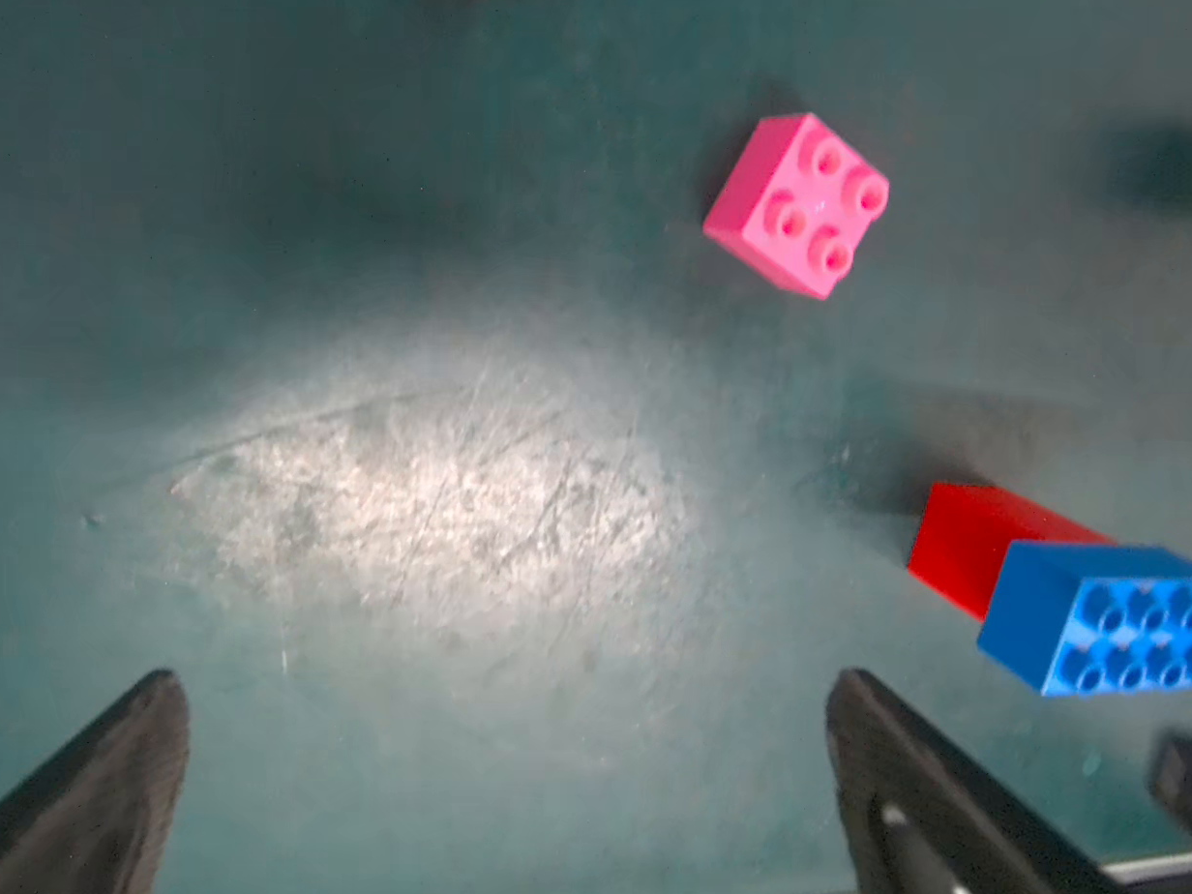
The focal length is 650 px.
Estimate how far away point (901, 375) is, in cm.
20.0
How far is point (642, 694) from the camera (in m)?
0.202
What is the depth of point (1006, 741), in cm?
25.3
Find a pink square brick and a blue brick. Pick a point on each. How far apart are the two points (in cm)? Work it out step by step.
Pink square brick: pixel (794, 211), depth ≈ 15.8 cm
Blue brick: pixel (1110, 618), depth ≈ 16.3 cm
Offset in the image plane ≈ 12.6 cm
Depth offset = 16.3 - 15.8 = 0.5 cm
Total distance = sqrt(offset in the image plane^2 + depth offset^2) = sqrt(12.6^2 + 0.5^2) = 12.6 cm
